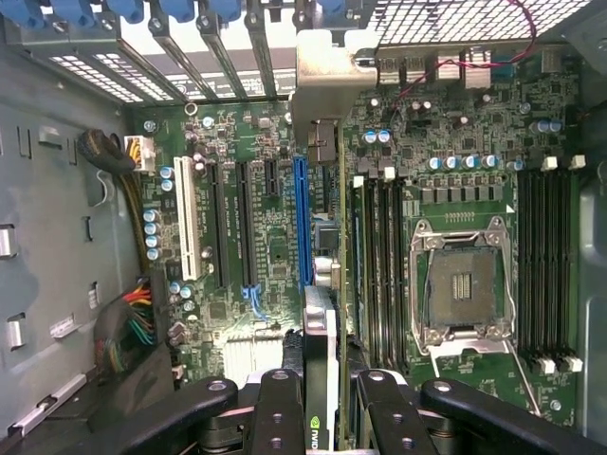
the gpu seen at (321,327) → the surface at (165,173) length = 7.1 in
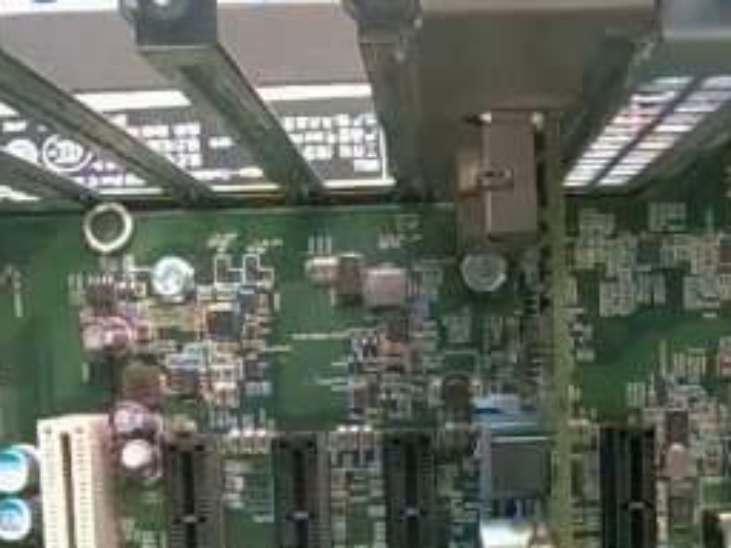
the motherboard seen at (246,318) → the surface at (104,475) length = 1.5 in
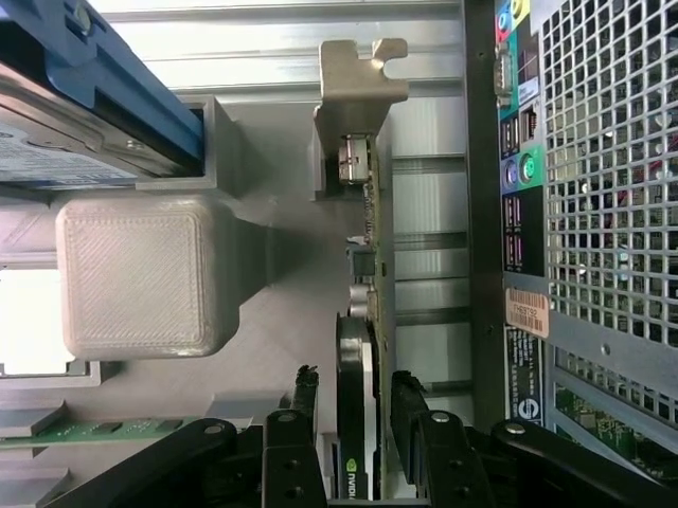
the surface at (185,126) → the computer case seen at (604,160) length = 5.6 in
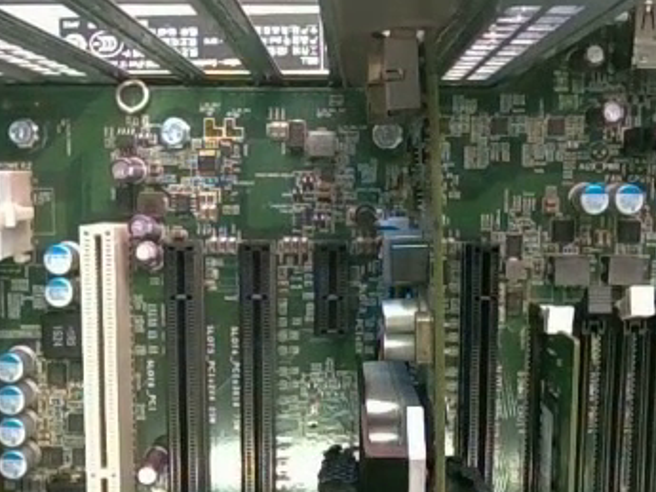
the surface at (267,449) → the motherboard seen at (265,164) length = 3.2 in
